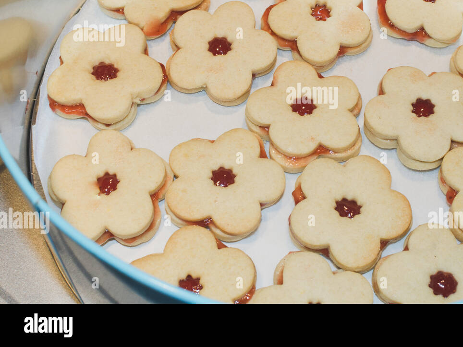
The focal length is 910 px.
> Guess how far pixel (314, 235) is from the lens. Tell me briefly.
Estimated at 14.5 inches.
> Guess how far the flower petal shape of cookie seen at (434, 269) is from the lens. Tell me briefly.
Estimated at 14.4 inches.
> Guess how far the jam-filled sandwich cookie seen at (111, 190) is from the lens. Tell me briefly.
Estimated at 14.9 inches.
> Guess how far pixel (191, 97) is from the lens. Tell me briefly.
Estimated at 16.2 inches.
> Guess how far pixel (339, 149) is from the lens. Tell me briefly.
Estimated at 15.4 inches.
